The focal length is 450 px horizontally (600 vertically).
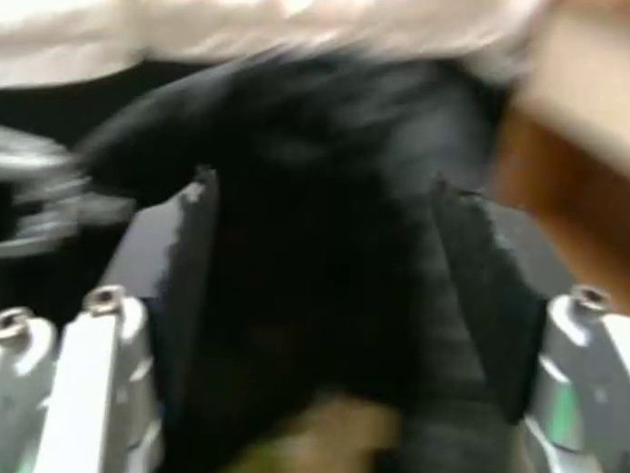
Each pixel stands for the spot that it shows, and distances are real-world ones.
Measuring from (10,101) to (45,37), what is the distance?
106 mm

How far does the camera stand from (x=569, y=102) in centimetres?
78.6

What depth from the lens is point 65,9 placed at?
50.1 cm

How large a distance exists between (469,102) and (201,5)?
0.592 metres

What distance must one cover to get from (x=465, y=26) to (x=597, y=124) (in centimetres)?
24.5

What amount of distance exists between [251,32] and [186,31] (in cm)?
10.0

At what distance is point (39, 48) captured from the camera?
51.8 centimetres

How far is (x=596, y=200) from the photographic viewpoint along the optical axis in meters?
1.052

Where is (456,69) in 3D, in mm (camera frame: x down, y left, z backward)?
(-248, -277, -877)

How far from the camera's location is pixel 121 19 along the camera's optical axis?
538mm

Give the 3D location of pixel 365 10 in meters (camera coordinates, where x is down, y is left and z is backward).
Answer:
(-0.274, -0.080, -0.709)

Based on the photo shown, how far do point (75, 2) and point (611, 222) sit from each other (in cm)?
110.3

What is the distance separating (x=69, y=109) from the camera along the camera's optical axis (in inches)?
23.80

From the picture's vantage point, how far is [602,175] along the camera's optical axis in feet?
3.380

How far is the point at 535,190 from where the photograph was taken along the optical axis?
3.328 feet

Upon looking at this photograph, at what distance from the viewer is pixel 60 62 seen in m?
0.538

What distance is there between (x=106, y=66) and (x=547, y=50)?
74.2cm

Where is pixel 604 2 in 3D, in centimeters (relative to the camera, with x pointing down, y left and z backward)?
(-28.1, -46.2, -71.7)
